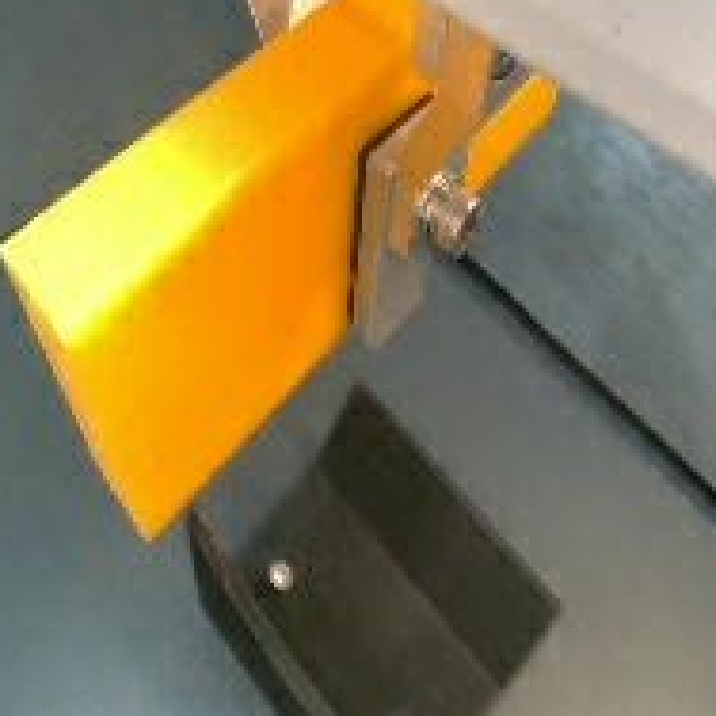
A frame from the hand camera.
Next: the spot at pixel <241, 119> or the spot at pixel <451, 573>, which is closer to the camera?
Going with the spot at pixel <241, 119>.

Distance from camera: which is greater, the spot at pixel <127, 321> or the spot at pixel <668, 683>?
The spot at pixel <668, 683> lies farther out.

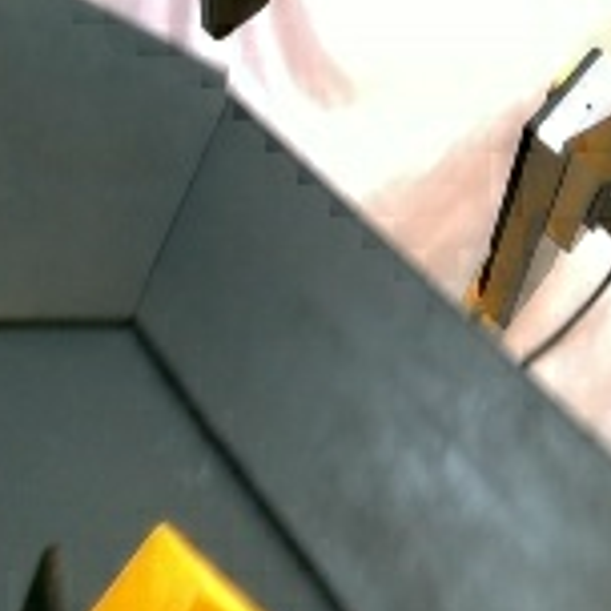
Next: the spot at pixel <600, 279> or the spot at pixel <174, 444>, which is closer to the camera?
Going with the spot at pixel <174, 444>.

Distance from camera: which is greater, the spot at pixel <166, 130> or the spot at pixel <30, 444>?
The spot at pixel <166, 130> lies farther out.

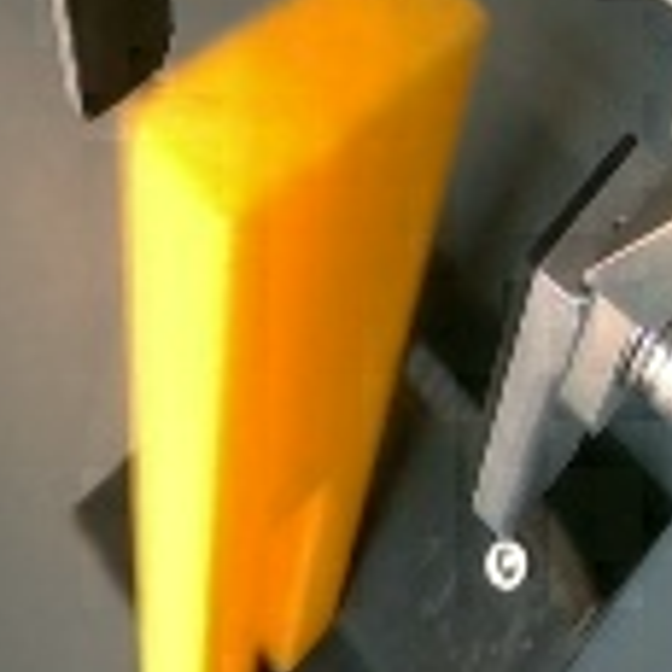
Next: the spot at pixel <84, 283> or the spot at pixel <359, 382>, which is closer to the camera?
Going with the spot at pixel <359, 382>.

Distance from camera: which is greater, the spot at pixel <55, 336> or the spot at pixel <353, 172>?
The spot at pixel <55, 336> lies farther out.

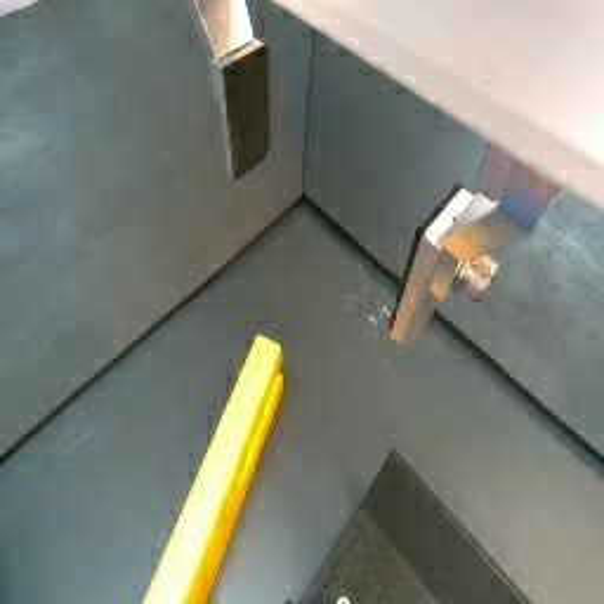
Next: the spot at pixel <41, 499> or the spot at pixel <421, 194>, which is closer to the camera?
Going with the spot at pixel <41, 499>.

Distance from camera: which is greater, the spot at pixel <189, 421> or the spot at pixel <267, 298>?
The spot at pixel <267, 298> lies farther out.

